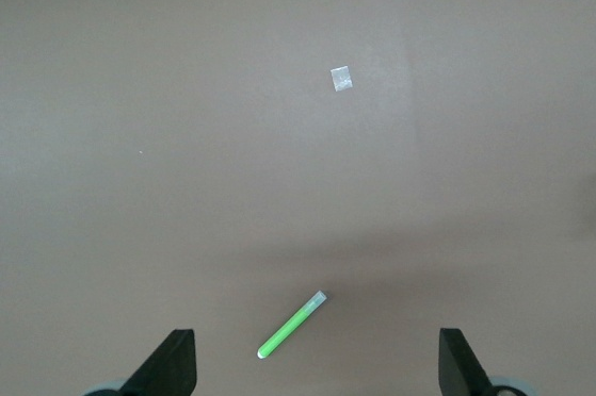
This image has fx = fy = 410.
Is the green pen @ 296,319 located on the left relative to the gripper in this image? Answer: Yep
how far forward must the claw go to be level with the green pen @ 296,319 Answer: 0.407 meters
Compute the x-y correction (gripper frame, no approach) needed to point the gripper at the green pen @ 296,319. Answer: 0.058 meters to the left; 0.171 meters down
